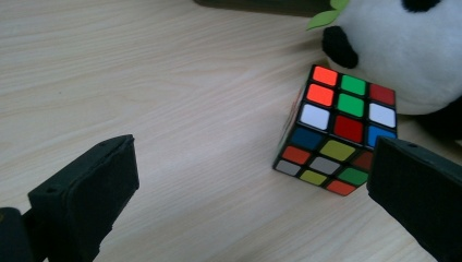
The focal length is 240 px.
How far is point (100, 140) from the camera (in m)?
0.176
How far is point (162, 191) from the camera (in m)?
0.158
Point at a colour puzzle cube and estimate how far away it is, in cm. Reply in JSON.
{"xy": [343, 110], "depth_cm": 13.8}
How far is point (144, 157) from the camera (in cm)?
17.1
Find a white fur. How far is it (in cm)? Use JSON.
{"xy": [406, 44], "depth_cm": 15.5}
